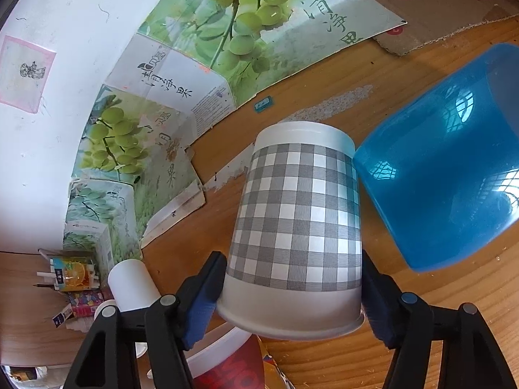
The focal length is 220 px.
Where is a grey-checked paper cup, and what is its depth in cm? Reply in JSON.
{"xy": [296, 214], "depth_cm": 8.0}
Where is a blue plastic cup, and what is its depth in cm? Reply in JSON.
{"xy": [463, 178], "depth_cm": 5.7}
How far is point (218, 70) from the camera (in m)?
0.172
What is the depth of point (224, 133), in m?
0.182
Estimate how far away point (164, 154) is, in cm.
22.8
